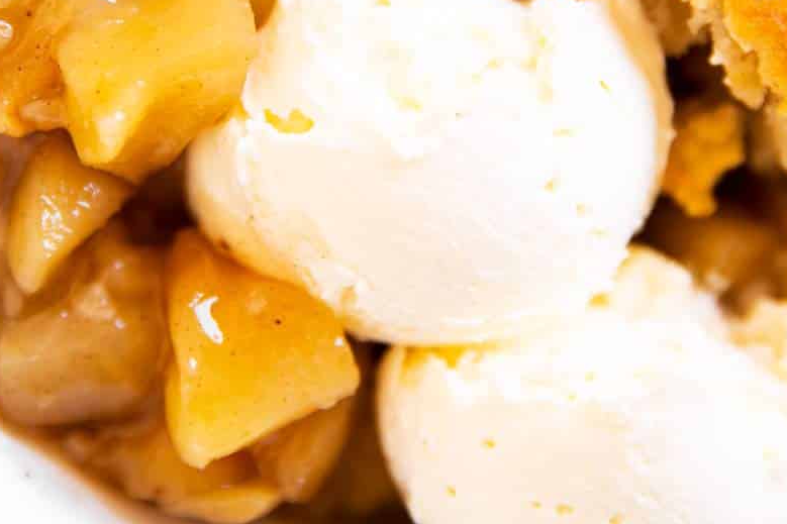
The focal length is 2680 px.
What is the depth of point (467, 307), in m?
0.281
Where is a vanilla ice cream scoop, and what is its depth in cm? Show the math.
Pixel: (435, 145)
Edge pixels: (192, 148), (668, 145)
Size in pixels = √((668 - 192)² + (148 - 145)²) = 476 px
Physical size ≈ 4.9 cm
Depth = focal length × physical size / size in pixels = 2680 × 4.9 / 476 = 27.6 cm
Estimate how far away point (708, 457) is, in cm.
28.1
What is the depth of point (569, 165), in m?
0.279
